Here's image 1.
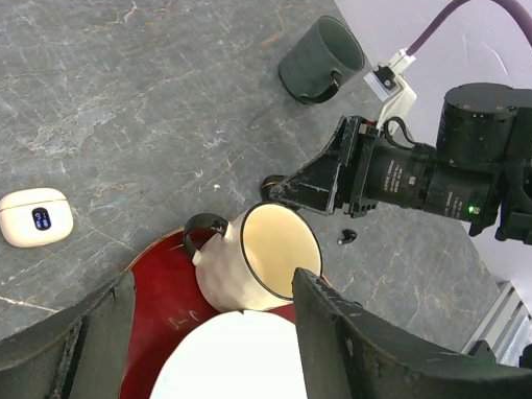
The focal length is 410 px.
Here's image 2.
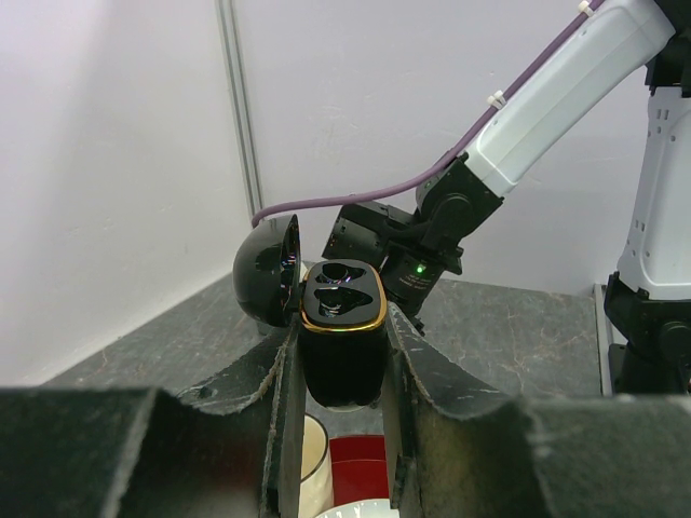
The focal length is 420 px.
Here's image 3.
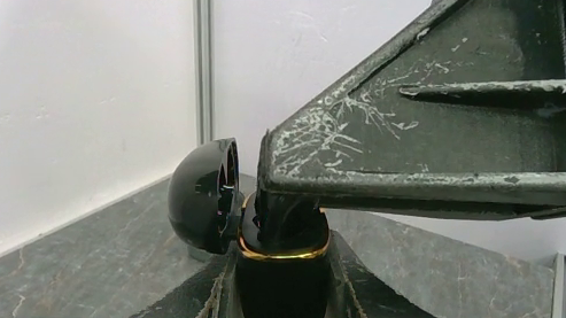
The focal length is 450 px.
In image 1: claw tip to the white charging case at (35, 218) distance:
212 mm
